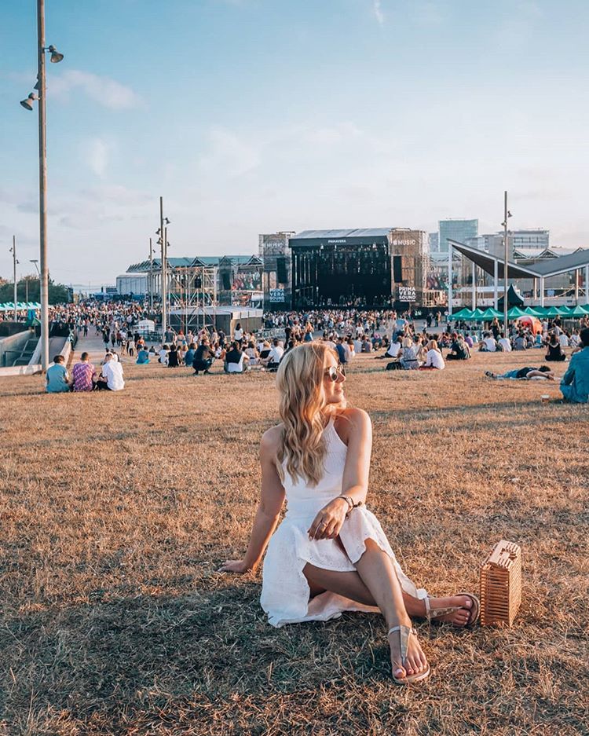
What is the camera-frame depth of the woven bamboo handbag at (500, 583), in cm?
320.9
